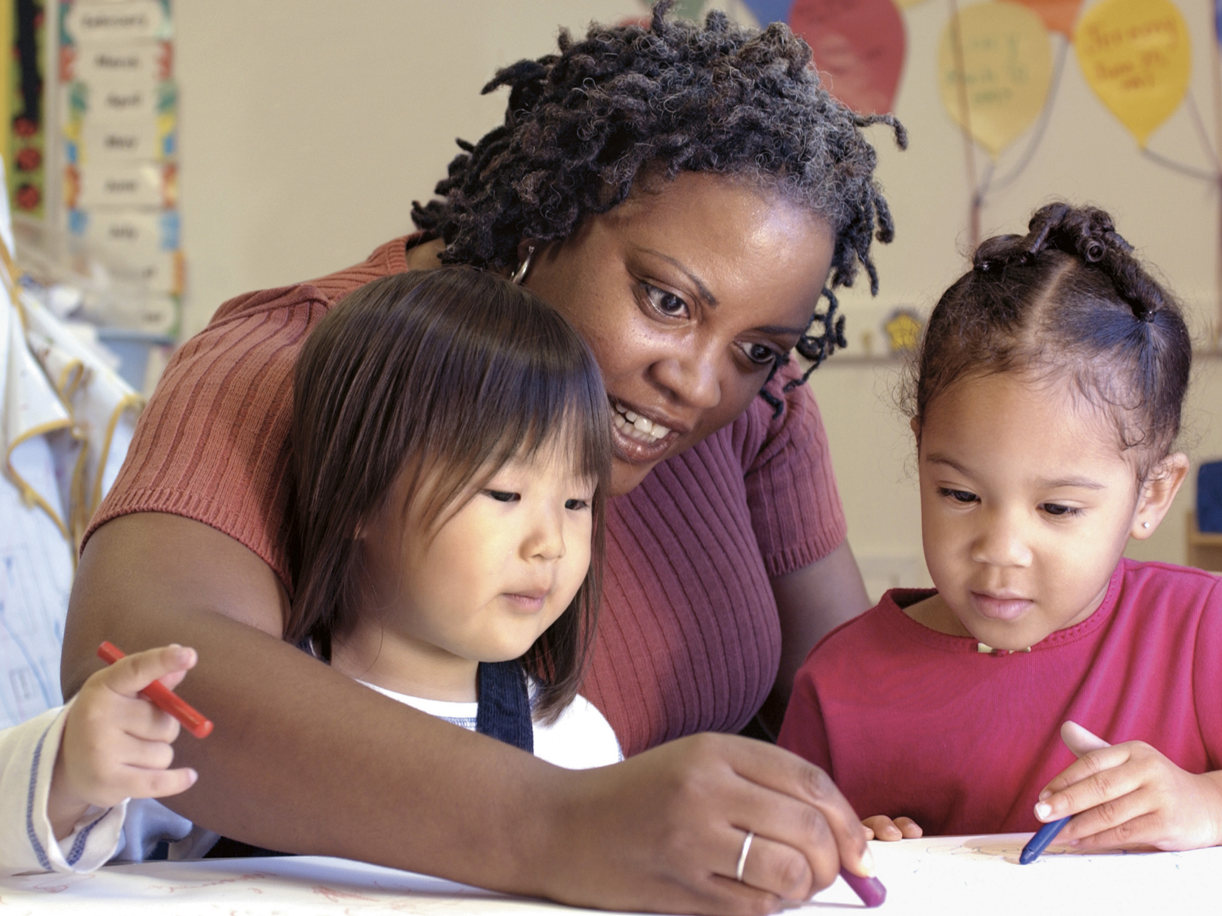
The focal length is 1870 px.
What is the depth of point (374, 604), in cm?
138.7
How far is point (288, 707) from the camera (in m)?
1.075
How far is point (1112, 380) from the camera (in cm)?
142.2
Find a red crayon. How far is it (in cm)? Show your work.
Position in the image: (163, 696)
Edge pixels: (99, 646), (208, 732)
Apparent size = sqrt((208 - 99)^2 + (732 - 646)^2) = 139 px
Physical size: about 7.6 cm
Depth = focal length * physical size / apparent size = 1870 * 7.6 / 139 = 102.2 cm
